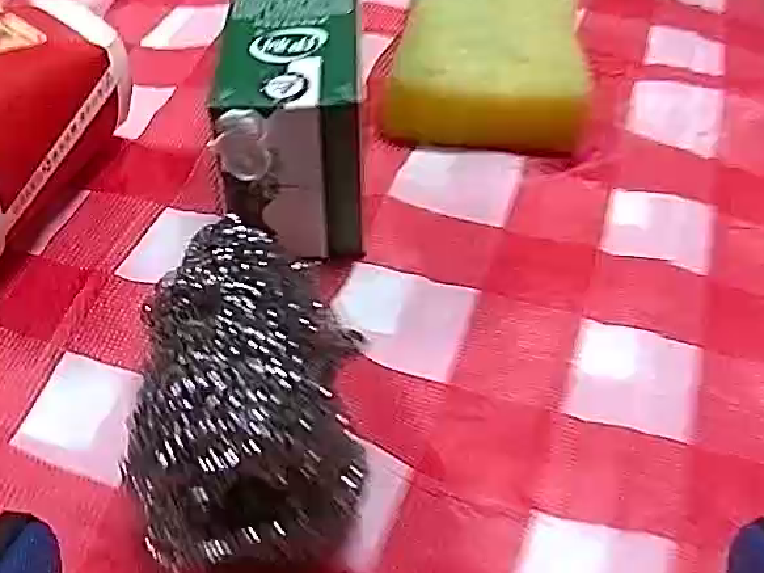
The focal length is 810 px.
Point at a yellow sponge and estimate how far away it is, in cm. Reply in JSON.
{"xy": [489, 55], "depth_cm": 24.7}
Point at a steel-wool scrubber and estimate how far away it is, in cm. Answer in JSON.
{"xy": [247, 409], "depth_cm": 14.1}
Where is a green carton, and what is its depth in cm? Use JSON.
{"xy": [292, 68], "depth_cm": 19.0}
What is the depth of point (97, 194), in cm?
23.8
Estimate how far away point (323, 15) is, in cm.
20.9
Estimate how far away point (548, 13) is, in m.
0.27
